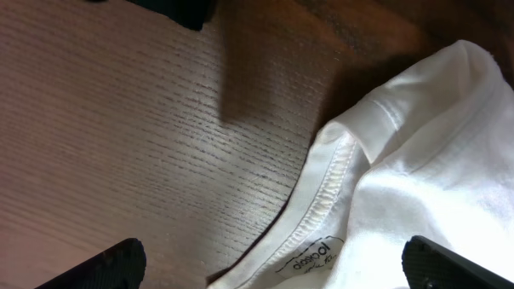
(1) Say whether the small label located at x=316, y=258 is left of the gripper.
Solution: no
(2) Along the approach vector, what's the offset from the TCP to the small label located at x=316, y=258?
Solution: 0.054 m
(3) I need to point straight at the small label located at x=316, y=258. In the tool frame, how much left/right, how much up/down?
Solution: 0.027 m right, then 0.061 m down
